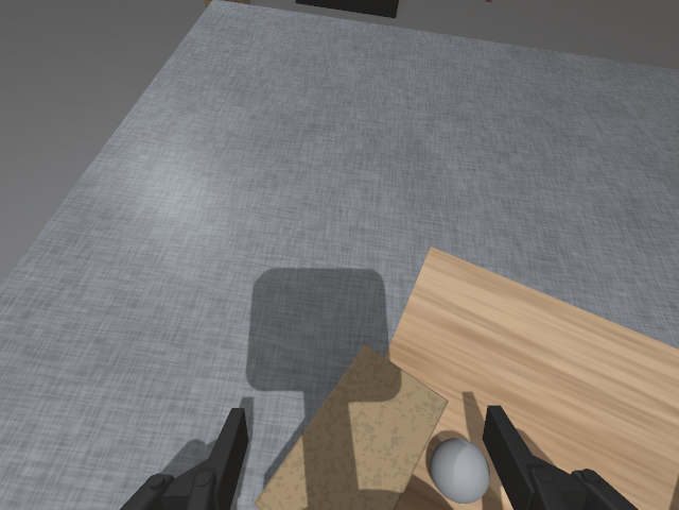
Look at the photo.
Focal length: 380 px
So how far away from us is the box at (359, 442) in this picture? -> 14.8 centimeters.
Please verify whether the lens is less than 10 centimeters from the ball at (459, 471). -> No.
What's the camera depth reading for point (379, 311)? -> 22.3 centimeters.
